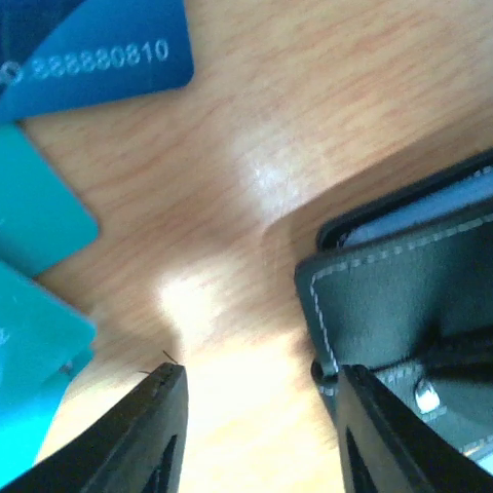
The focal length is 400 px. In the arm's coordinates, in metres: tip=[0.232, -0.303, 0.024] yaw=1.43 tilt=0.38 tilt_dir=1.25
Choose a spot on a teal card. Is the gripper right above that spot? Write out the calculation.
Teal card: at (5, 196)
Where the gripper would land: (244, 349)
Offset right in the image ≈ -0.042 m
Offset up in the image ≈ 0.051 m
Image right, in the arm's axes = (cos(yaw), sin(yaw)) = (cos(1.43), sin(1.43)) = (0.140, 0.990)
Image up, in the arm's axes = (-sin(yaw), cos(yaw)) = (-0.990, 0.140)
Move = offset right · image right + offset up · image up = -0.042 · (0.140, 0.990) + 0.051 · (-0.990, 0.140) = (-0.056, -0.034) m
Target = tip + move = (0.232, -0.303) + (-0.056, -0.034) = (0.176, -0.337) m
Length of the move = √((-0.056)² + (-0.034)²) = 0.066 m
Lined up (within 0.02 m)? 0.066 ≥ 0.02, so no
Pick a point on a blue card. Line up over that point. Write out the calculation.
Blue card: at (88, 52)
Where the gripper would land: (244, 349)
Offset right in the image ≈ -0.024 m
Offset up in the image ≈ 0.072 m
Image right, in the arm's axes = (cos(yaw), sin(yaw)) = (cos(1.43), sin(1.43)) = (0.140, 0.990)
Image up, in the arm's axes = (-sin(yaw), cos(yaw)) = (-0.990, 0.140)
Move = offset right · image right + offset up · image up = -0.024 · (0.140, 0.990) + 0.072 · (-0.990, 0.140) = (-0.075, -0.014) m
Target = tip + move = (0.232, -0.303) + (-0.075, -0.014) = (0.157, -0.317) m
Length of the move = √((-0.075)² + (-0.014)²) = 0.076 m
Lined up to begin with (within 0.02 m)? 0.076 ≥ 0.02, so no
